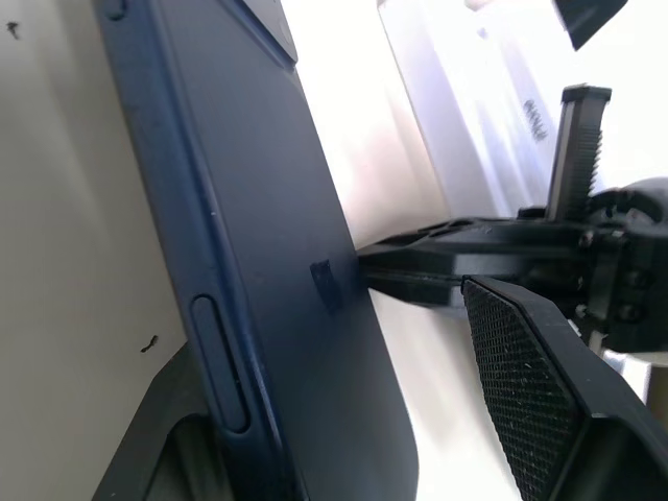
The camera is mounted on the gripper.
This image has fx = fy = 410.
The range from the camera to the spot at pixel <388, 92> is 19.2 centimetres.
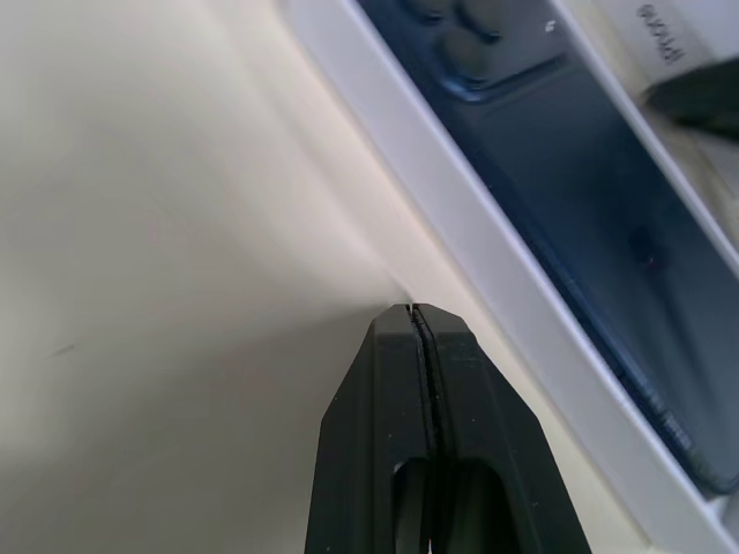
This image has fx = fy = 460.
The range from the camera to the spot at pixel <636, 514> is 10.8 centimetres.
